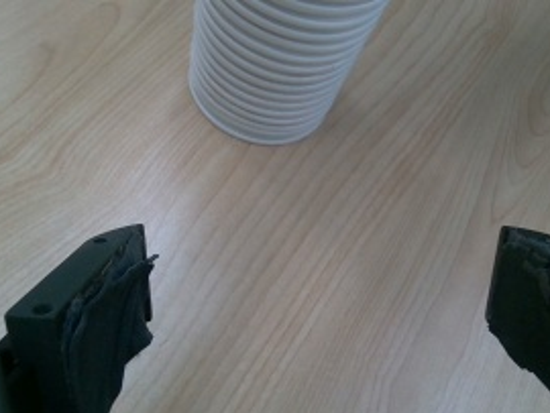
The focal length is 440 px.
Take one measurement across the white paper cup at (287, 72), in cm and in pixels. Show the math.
Physical size ≈ 7.1 cm
Edges: (190, 72), (349, 72)
Size in pixels = 349 - 190 = 159 px
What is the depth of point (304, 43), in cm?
15.6
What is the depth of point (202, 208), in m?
0.191
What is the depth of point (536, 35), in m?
0.299
